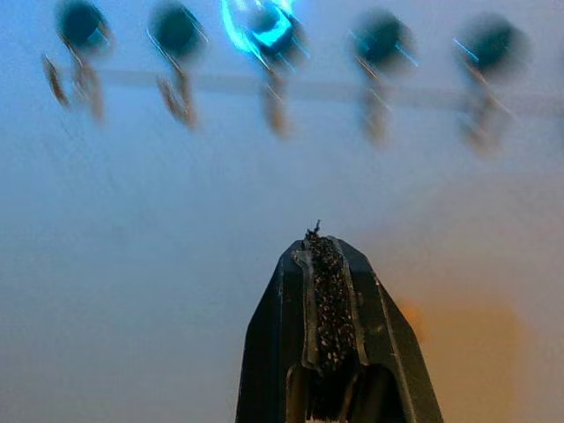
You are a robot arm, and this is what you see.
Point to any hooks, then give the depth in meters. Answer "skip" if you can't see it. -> (274, 79), 0.163 meters
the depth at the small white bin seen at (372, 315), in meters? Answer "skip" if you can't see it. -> skip
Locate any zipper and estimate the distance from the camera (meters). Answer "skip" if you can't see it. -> skip
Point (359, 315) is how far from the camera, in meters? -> 0.075 meters
